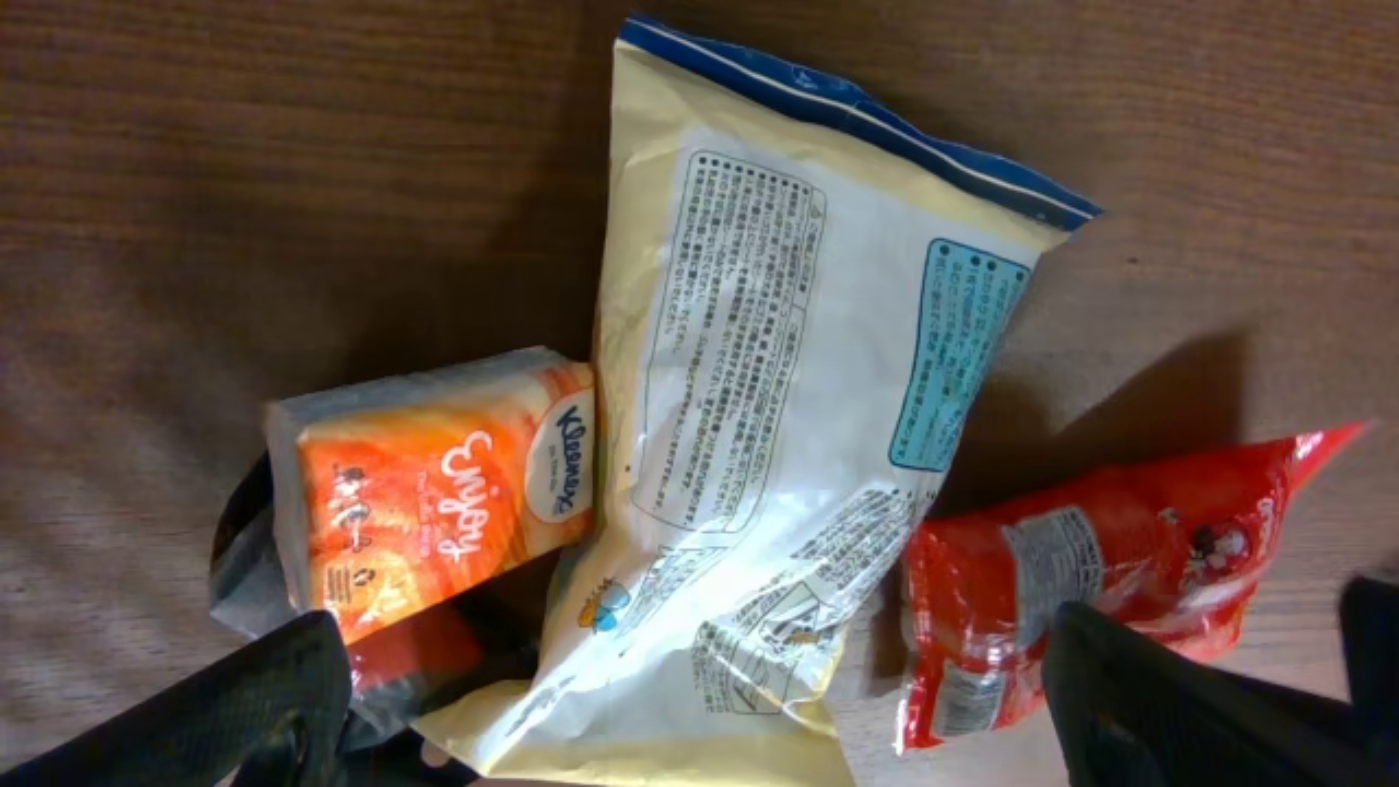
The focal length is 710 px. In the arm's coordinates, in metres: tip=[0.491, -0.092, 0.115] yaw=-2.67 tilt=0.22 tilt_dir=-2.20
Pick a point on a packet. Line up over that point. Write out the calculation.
Packet: at (1148, 538)
Spot straight below the gripper: (631, 418)
Offset right in the image ≈ 0.165 m
Offset up in the image ≈ -0.055 m
Image right, in the arm's axes = (cos(yaw), sin(yaw)) = (cos(-2.67), sin(-2.67)) = (-0.891, -0.454)
Image up, in the arm's axes = (-sin(yaw), cos(yaw)) = (0.454, -0.891)
Move = offset right × image right + offset up × image up = 0.165 × (-0.891, -0.454) + (-0.055) × (0.454, -0.891) = (-0.172, -0.026) m
Target = tip + move = (0.491, -0.092) + (-0.172, -0.026) = (0.319, -0.118) m
Length of the move = √((-0.172)² + (-0.026)²) = 0.174 m
Lined up to begin with (within 0.02 m)? 0.174 ≥ 0.02, so no
